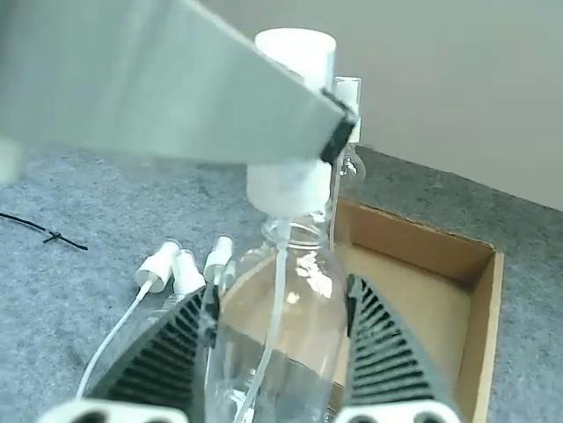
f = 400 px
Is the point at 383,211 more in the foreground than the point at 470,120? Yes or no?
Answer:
Yes.
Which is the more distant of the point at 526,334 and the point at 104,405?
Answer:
The point at 526,334.
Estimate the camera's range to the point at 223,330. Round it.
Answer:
12cm.
